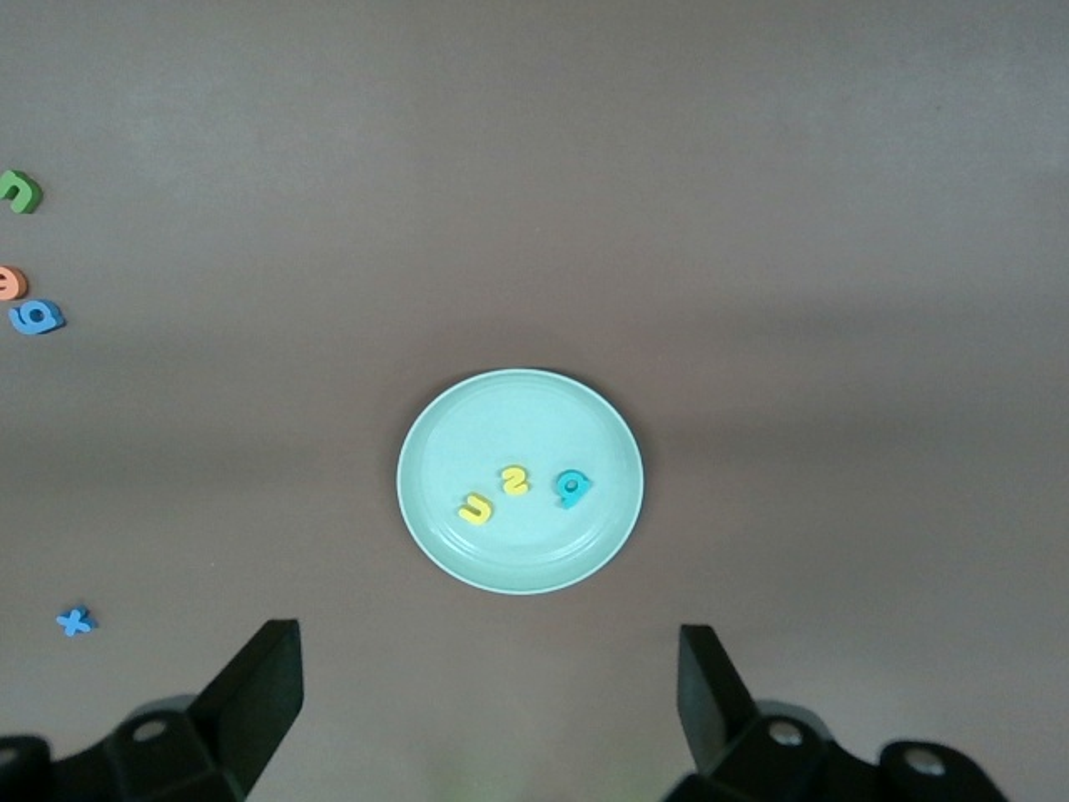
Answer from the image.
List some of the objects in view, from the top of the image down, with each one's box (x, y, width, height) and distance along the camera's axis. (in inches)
1. orange letter: [0, 266, 28, 35]; 19.2 in
2. blue letter: [8, 299, 57, 37]; 19.7 in
3. turquoise plate: [398, 369, 245, 226]; 21.1 in
4. yellow letter: [501, 466, 28, 30]; 21.1 in
5. blue letter: [556, 470, 35, 40]; 21.2 in
6. yellow letter: [458, 493, 35, 32]; 21.4 in
7. blue plus sign: [57, 607, 40, 30]; 22.7 in

